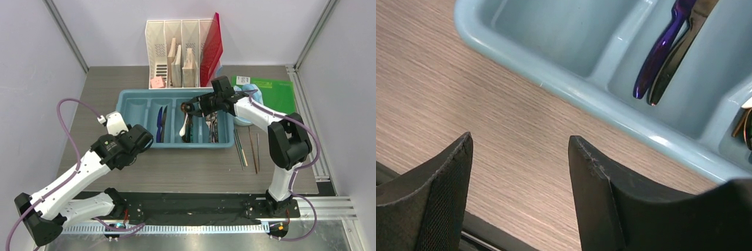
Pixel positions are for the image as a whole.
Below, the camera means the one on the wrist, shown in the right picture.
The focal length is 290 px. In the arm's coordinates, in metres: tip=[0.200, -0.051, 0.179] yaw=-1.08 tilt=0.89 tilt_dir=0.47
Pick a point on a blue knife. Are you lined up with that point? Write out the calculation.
Blue knife: pixel (675, 22)
Where the gripper would land if it went straight down: (521, 126)
Error right in the picture ~ 0.167 m
Error up in the picture ~ 0.113 m
Picture right, in the arm's axes = (cos(yaw), sin(yaw)) = (cos(-1.08), sin(-1.08)) = (0.471, -0.882)
Picture up, in the arm's axes = (-sin(yaw), cos(yaw)) = (0.882, 0.471)
Move = error right * picture right + error up * picture up = 0.167 * (0.471, -0.882) + 0.113 * (0.882, 0.471) = (0.178, -0.094) m
New position = tip + move = (0.200, -0.051) + (0.178, -0.094) = (0.378, -0.145) m
Length of the move = sqrt(0.178**2 + (-0.094)**2) = 0.201 m
Lined up (within 0.02 m)? 0.201 >= 0.02, so no
